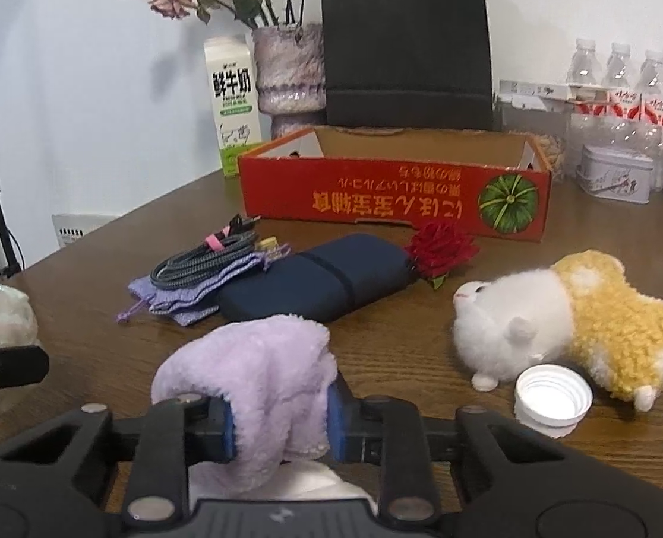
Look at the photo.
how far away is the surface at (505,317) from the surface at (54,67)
Approx. 1251 mm

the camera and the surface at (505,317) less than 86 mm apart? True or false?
False

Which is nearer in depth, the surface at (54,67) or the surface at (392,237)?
The surface at (392,237)

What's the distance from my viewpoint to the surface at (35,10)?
Approx. 878 mm

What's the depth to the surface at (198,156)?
Approx. 912 mm

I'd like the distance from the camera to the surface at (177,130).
Approx. 900 mm

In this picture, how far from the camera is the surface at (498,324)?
Approx. 210 mm

